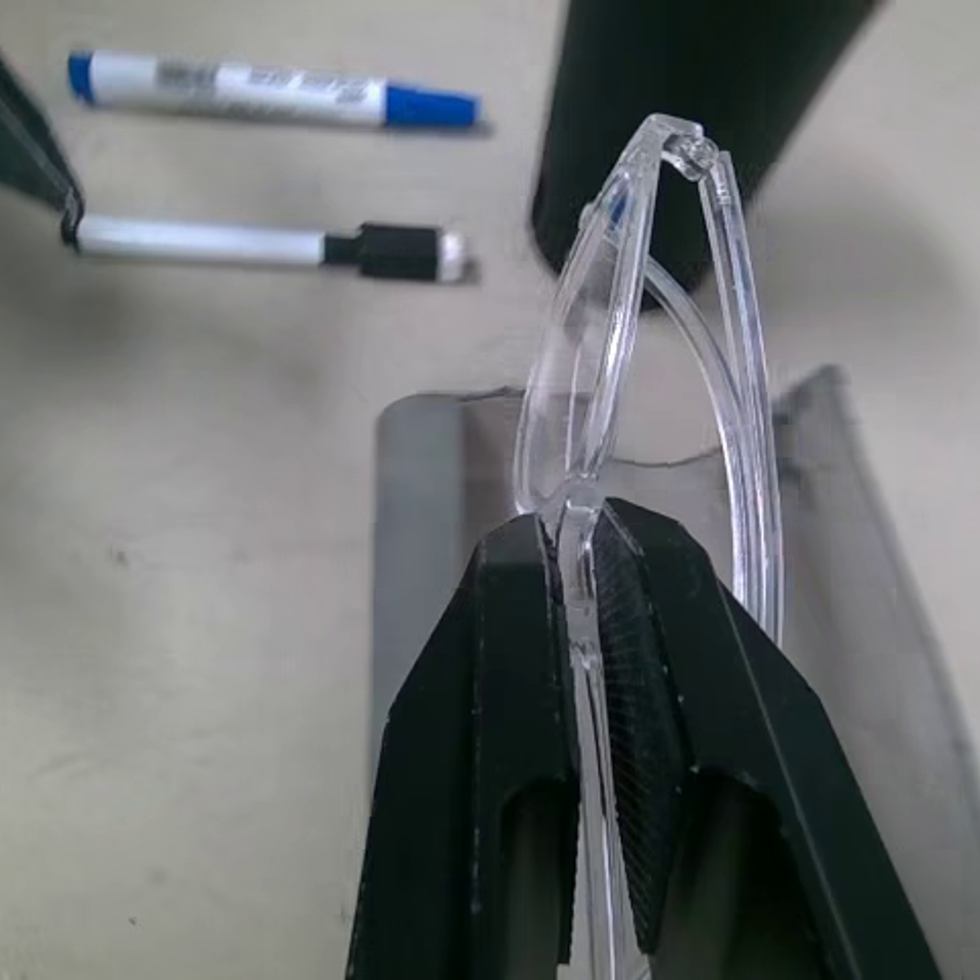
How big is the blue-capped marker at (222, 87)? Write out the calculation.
True size ≈ 12.8 cm
Opposite edges: (69, 75), (476, 109)
Apparent size = √((476 − 69)² + (109 − 75)²) = 408 px
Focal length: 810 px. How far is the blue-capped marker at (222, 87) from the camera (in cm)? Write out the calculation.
Depth = focal length × true size / apparent size = 810 × 12.8 / 408 = 25.4 cm
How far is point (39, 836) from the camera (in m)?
0.15
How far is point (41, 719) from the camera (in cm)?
16.5
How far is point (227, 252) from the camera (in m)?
0.23
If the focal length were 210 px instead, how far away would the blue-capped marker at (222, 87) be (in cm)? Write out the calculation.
Depth = focal length × true size / apparent size = 210 × 12.8 / 408 = 6.6 cm
